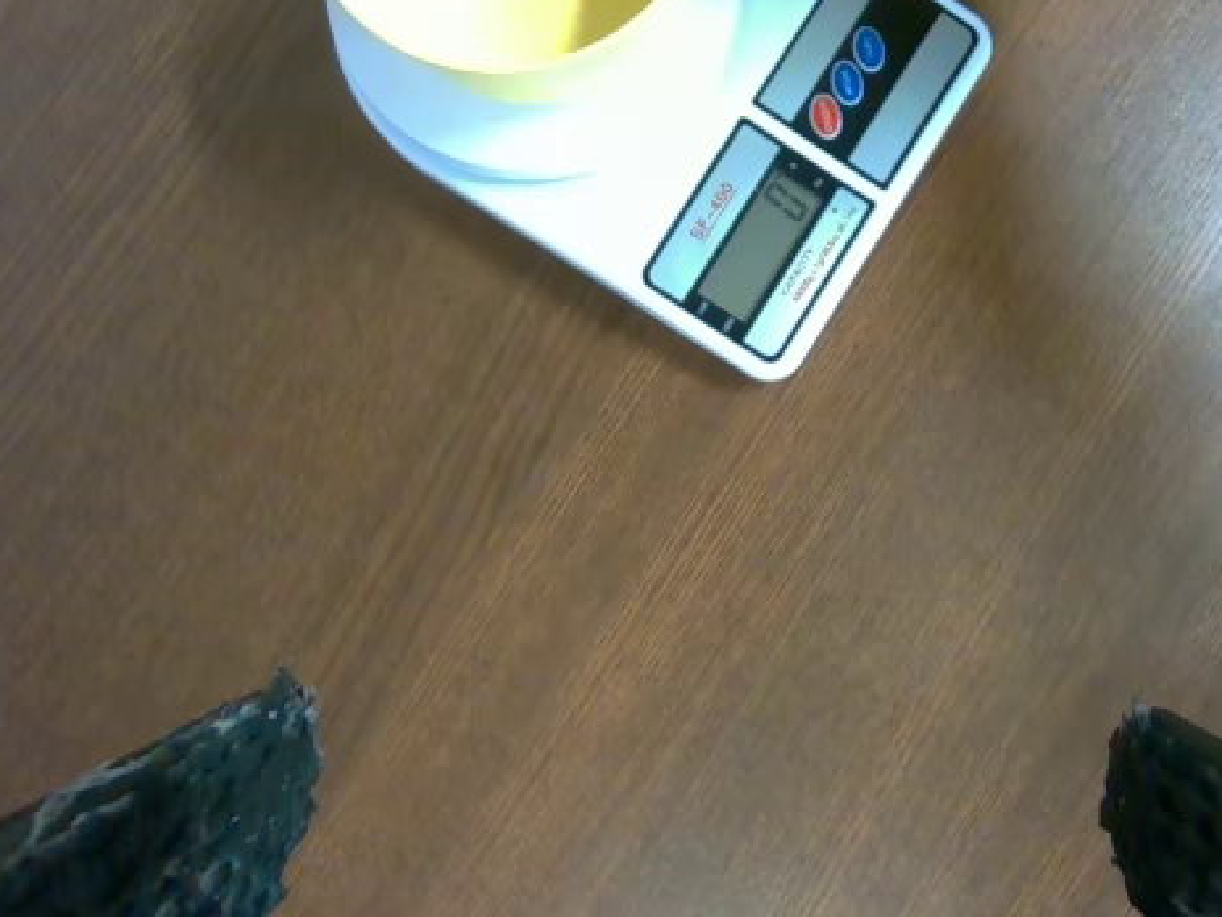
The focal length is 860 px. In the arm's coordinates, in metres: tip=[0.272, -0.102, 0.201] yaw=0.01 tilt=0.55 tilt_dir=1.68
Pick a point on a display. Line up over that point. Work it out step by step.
Display: pixel (780, 217)
Going straight down, the gripper lands at: (757, 596)
Offset right in the image: about 0.007 m
Offset up in the image: about 0.131 m
Image right, in the arm's axes = (cos(yaw), sin(yaw)) = (cos(0.01), sin(0.01)) = (1.000, 0.010)
Image up, in the arm's axes = (-sin(yaw), cos(yaw)) = (-0.010, 1.000)
Move = offset right * image right + offset up * image up = 0.007 * (1.000, 0.010) + 0.131 * (-0.010, 1.000) = (0.006, 0.131) m
Goal = tip + move = (0.272, -0.102) + (0.006, 0.131) = (0.278, 0.029) m
Length of the move = sqrt(0.006^2 + 0.131^2) = 0.131 m
Lined up before the move (within 0.02 m)? 0.131 >= 0.02, so no
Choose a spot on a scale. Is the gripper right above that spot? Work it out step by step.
Scale: pixel (715, 180)
Going straight down, the gripper lands at: (757, 596)
Offset right in the image: about -0.016 m
Offset up in the image: about 0.143 m
Image right, in the arm's axes = (cos(yaw), sin(yaw)) = (cos(0.01), sin(0.01)) = (1.000, 0.010)
Image up, in the arm's axes = (-sin(yaw), cos(yaw)) = (-0.010, 1.000)
Move = offset right * image right + offset up * image up = -0.016 * (1.000, 0.010) + 0.143 * (-0.010, 1.000) = (-0.017, 0.143) m
Goal = tip + move = (0.272, -0.102) + (-0.017, 0.143) = (0.255, 0.041) m
Length of the move = sqrt((-0.017)^2 + 0.143^2) = 0.144 m
Lined up (within 0.02 m)? 0.144 >= 0.02, so no
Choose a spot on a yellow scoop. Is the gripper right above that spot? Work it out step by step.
Yellow scoop: pixel (541, 32)
Going straight down, the gripper lands at: (757, 596)
Offset right in the image: about -0.064 m
Offset up in the image: about 0.170 m
Image right, in the arm's axes = (cos(yaw), sin(yaw)) = (cos(0.01), sin(0.01)) = (1.000, 0.010)
Image up, in the arm's axes = (-sin(yaw), cos(yaw)) = (-0.010, 1.000)
Move = offset right * image right + offset up * image up = -0.064 * (1.000, 0.010) + 0.170 * (-0.010, 1.000) = (-0.066, 0.169) m
Goal = tip + move = (0.272, -0.102) + (-0.066, 0.169) = (0.206, 0.067) m
Length of the move = sqrt((-0.066)^2 + 0.169^2) = 0.181 m
Lined up (within 0.02 m)? 0.181 >= 0.02, so no
